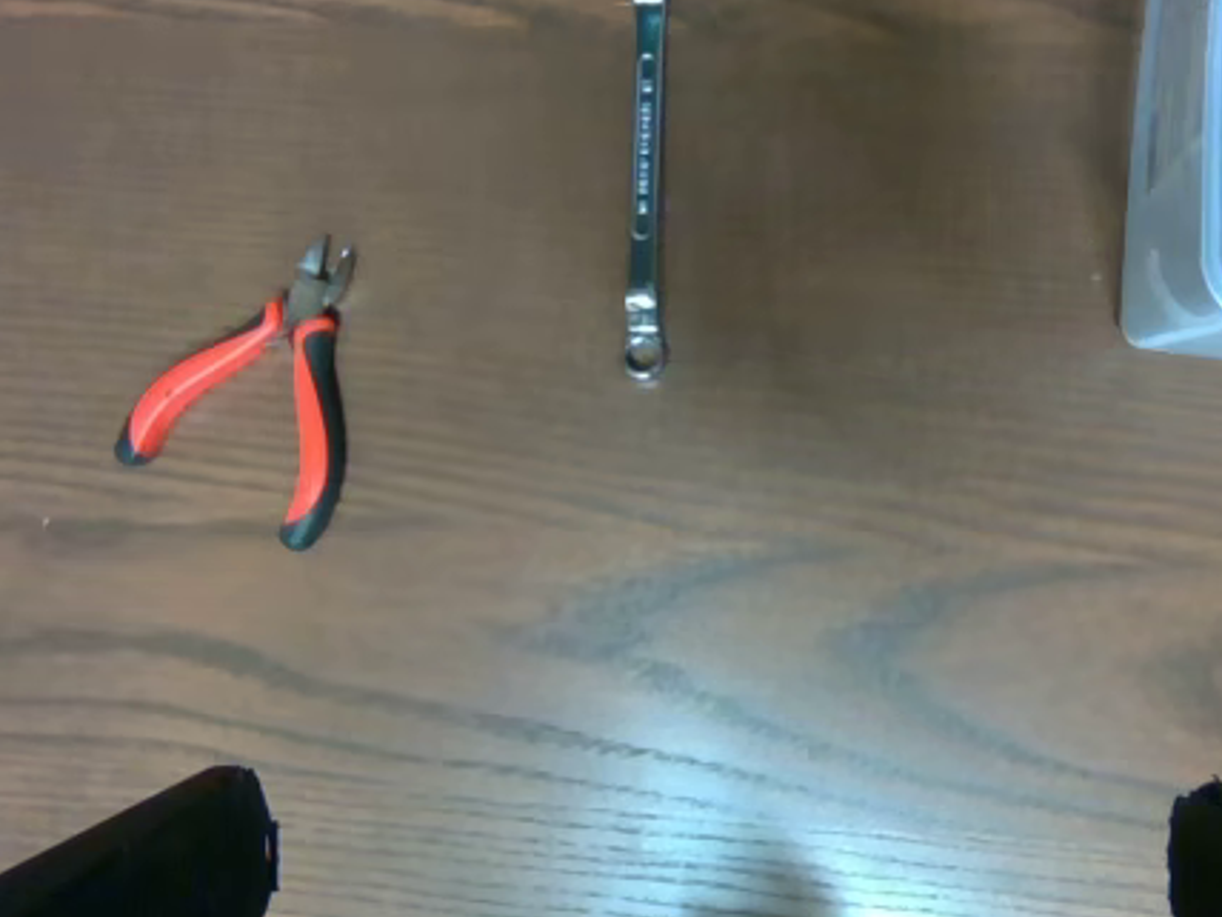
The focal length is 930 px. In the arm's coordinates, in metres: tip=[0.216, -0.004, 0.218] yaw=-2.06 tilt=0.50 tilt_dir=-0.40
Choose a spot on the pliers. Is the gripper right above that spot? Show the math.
Pliers: pixel (301, 315)
Spot straight below the gripper: (753, 623)
Offset right in the picture ≈ -0.164 m
Offset up in the picture ≈ 0.108 m
Picture right, in the arm's axes = (cos(yaw), sin(yaw)) = (cos(-2.06), sin(-2.06)) = (-0.470, -0.883)
Picture up, in the arm's axes = (-sin(yaw), cos(yaw)) = (0.883, -0.470)
Move = offset right · picture right + offset up · picture up = -0.164 · (-0.470, -0.883) + 0.108 · (0.883, -0.470) = (0.172, 0.094) m
New position = tip + move = (0.216, -0.004) + (0.172, 0.094) = (0.388, 0.090) m
Length of the move = √(0.172² + 0.094²) = 0.196 m
Lined up (within 0.02 m)? 0.196 ≥ 0.02, so no
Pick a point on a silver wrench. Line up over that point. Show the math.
Silver wrench: pixel (643, 355)
Spot straight below the gripper: (753, 623)
Offset right in the picture ≈ -0.040 m
Offset up in the picture ≈ 0.093 m
Picture right, in the arm's axes = (cos(yaw), sin(yaw)) = (cos(-2.06), sin(-2.06)) = (-0.470, -0.883)
Picture up, in the arm's axes = (-sin(yaw), cos(yaw)) = (0.883, -0.470)
Move = offset right · picture right + offset up · picture up = -0.040 · (-0.470, -0.883) + 0.093 · (0.883, -0.470) = (0.101, -0.008) m
New position = tip + move = (0.216, -0.004) + (0.101, -0.008) = (0.317, -0.012) m
Length of the move = √(0.101² + (-0.008)²) = 0.101 m
Lined up before moving (within 0.02 m)? 0.101 ≥ 0.02, so no
